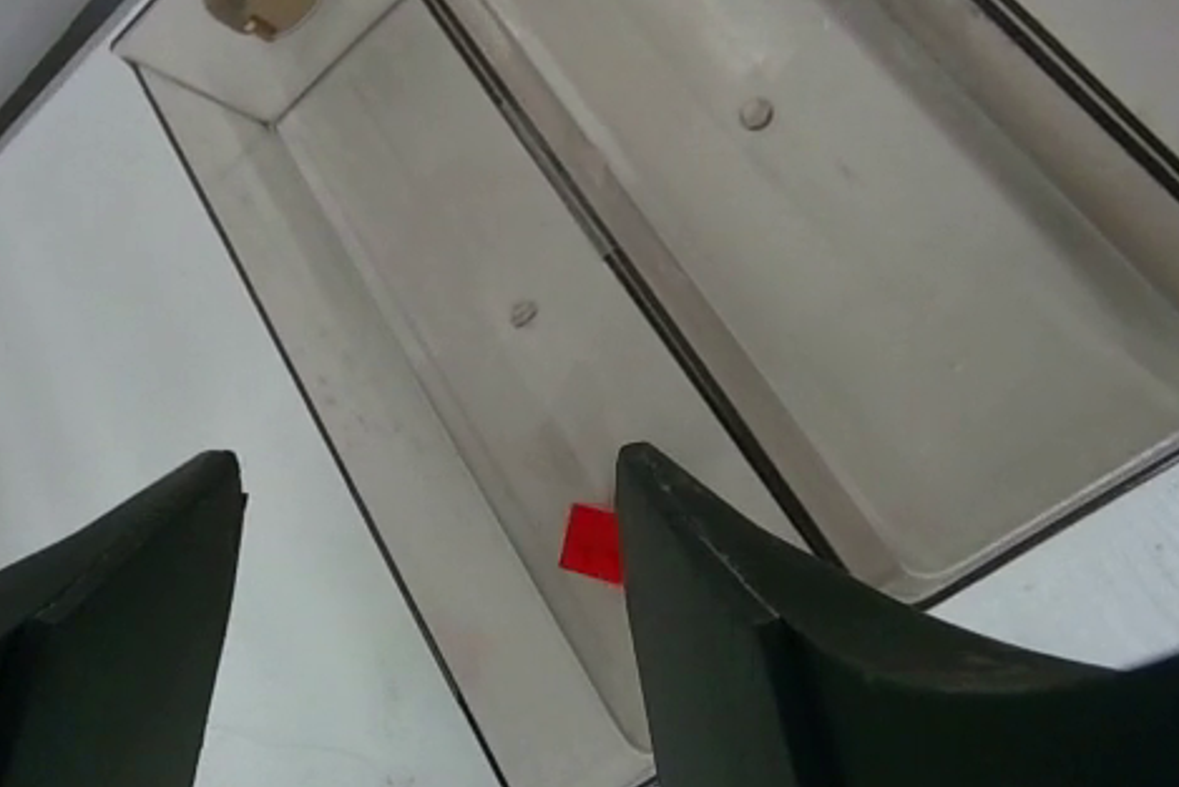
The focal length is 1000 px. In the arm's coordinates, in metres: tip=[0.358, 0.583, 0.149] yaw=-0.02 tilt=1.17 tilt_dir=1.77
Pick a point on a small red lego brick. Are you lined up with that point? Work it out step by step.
Small red lego brick: pixel (589, 539)
Going straight down, the gripper lands at: (652, 509)
Offset right in the image ~ -0.010 m
Offset up in the image ~ -0.008 m
Image right, in the arm's axes = (cos(yaw), sin(yaw)) = (cos(-0.02), sin(-0.02)) = (1.000, -0.020)
Image up, in the arm's axes = (-sin(yaw), cos(yaw)) = (0.020, 1.000)
Move = offset right * image right + offset up * image up = -0.010 * (1.000, -0.020) + (-0.008) * (0.020, 1.000) = (-0.010, -0.008) m
New position = tip + move = (0.358, 0.583) + (-0.010, -0.008) = (0.348, 0.575) m
Distance to move = sqrt((-0.010)**2 + (-0.008)**2) = 0.013 m
Lined up (within 0.02 m)? 0.013 < 0.02, so yes
